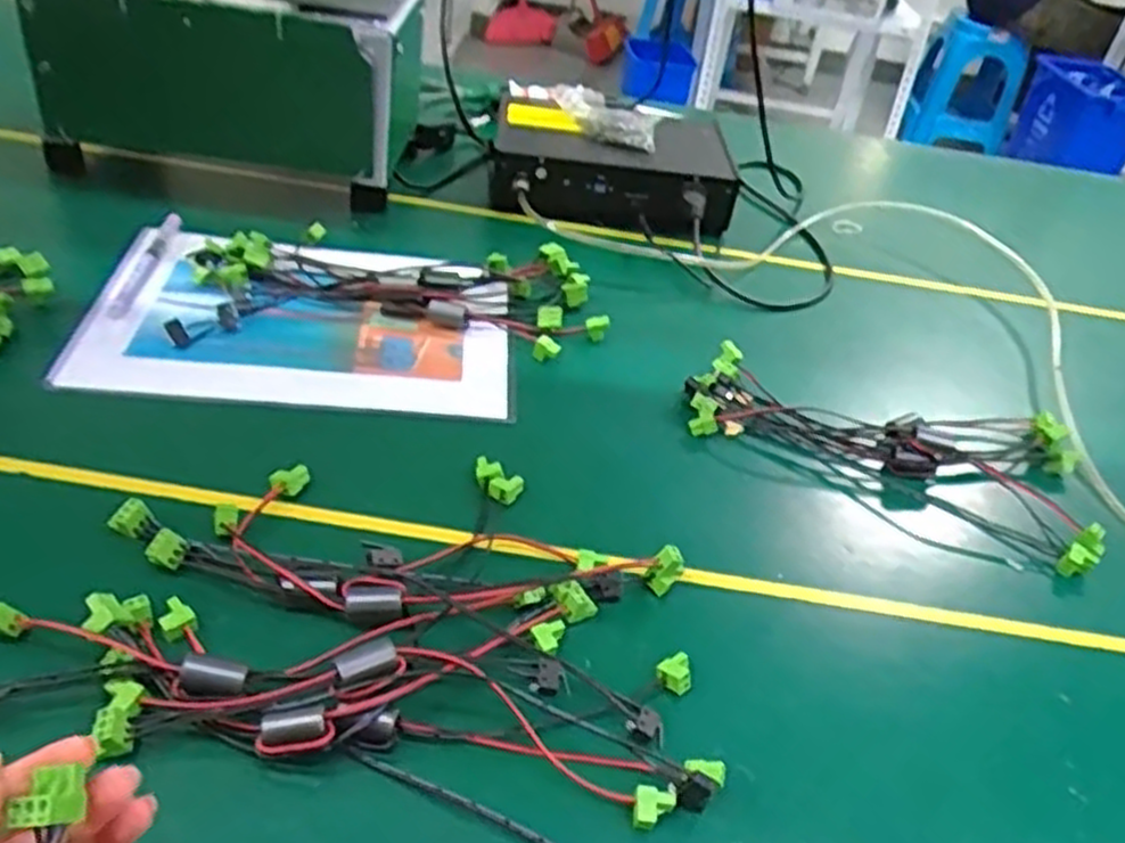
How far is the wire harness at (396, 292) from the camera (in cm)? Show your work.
Edge pixels: (162, 323), (604, 337)
Physical span ≈ 35.6 cm
Span in pixels = sqrt((604 - 162)^2 + (337 - 323)^2) = 442 px
Focal length ≈ 890 px
Depth = focal length * physical span / span in pixels = 890 * 35.6 / 442 = 71.7 cm
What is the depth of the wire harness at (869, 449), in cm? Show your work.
Edge pixels: (686, 377), (1105, 538)
Physical span ≈ 33.0 cm
Span in pixels = sqrt((1105 - 686)^2 + (538 - 377)^2) = 449 px
Depth = focal length * physical span / span in pixels = 890 * 33.0 / 449 = 65.4 cm
